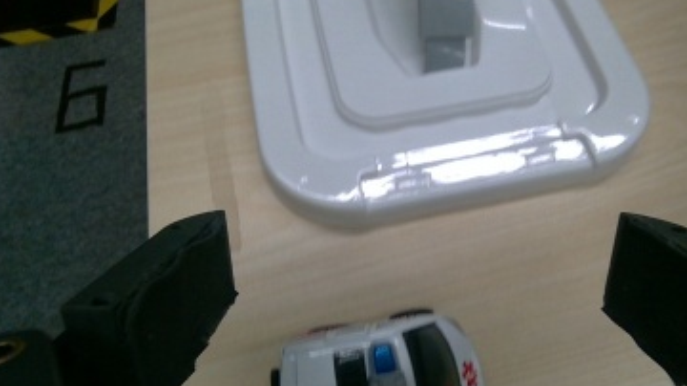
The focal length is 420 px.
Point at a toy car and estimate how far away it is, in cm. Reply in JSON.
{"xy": [374, 379], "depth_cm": 10.3}
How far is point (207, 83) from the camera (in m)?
0.199
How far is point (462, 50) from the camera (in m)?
0.181
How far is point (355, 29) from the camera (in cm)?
19.7
